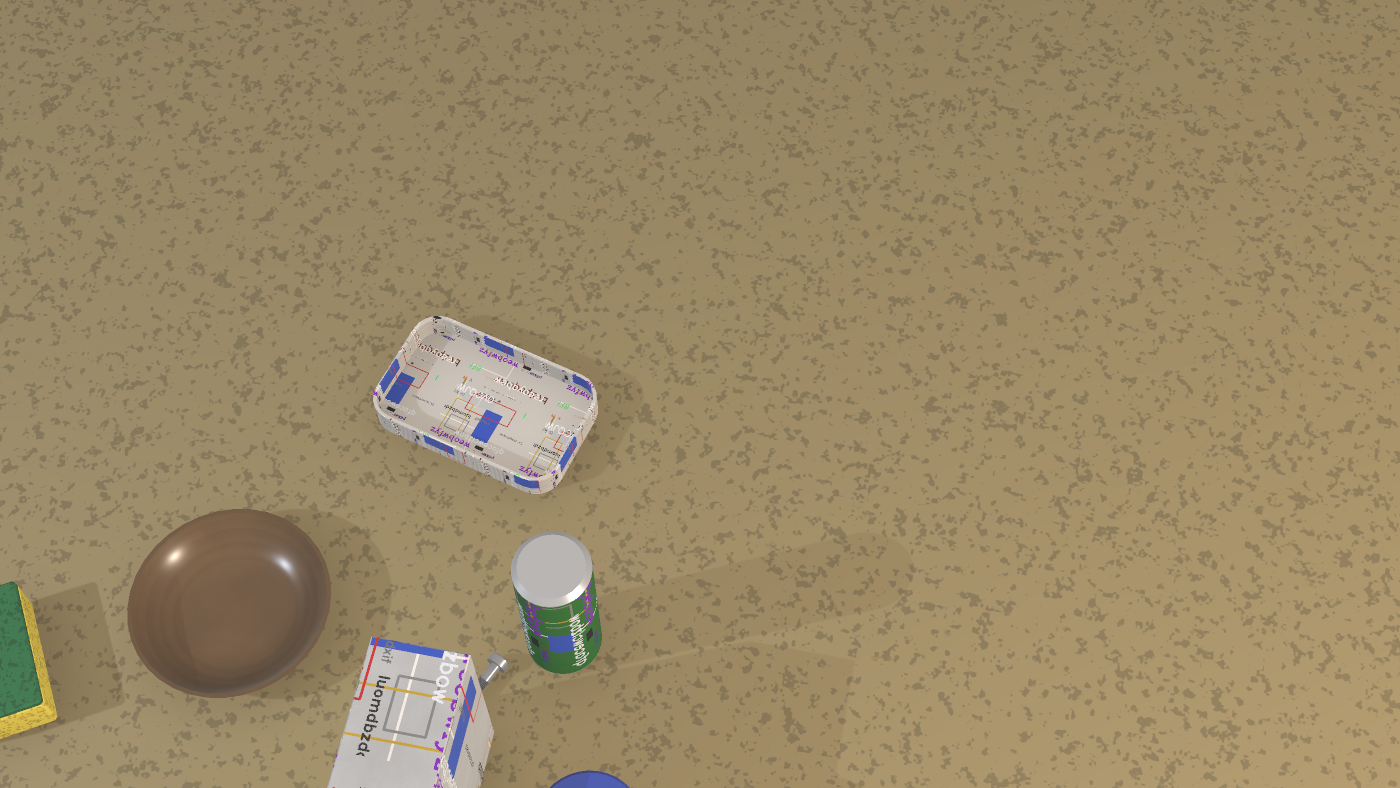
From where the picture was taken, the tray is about 1.46 metres away.
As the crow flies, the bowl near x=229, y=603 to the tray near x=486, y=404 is 0.24 metres.
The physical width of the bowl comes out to 0.14 metres.
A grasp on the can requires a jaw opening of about 0.05 metres.
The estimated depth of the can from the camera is 1.24 metres.
